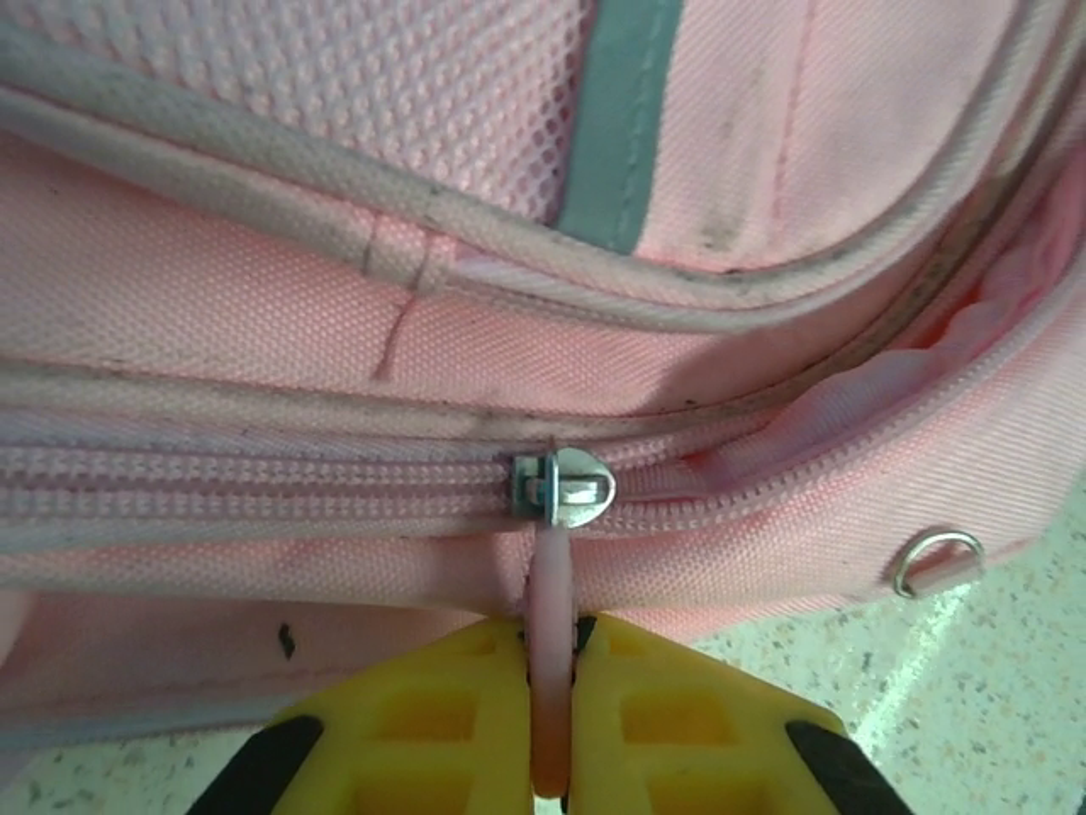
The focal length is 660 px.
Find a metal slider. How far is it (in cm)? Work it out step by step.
Location: (569, 488)
Edge pixels: (511, 488), (615, 488)
Size in the image = 615 - 511 = 104 px
Physical size: about 1.3 cm
Depth = focal length * physical size / size in the image = 660 * 1.3 / 104 = 8.2 cm
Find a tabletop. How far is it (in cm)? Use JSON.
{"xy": [968, 696], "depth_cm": 19.5}
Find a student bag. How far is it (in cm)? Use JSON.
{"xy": [730, 323], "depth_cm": 8.0}
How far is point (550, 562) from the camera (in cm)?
7.9
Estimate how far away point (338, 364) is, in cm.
7.7
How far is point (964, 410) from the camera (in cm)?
8.7
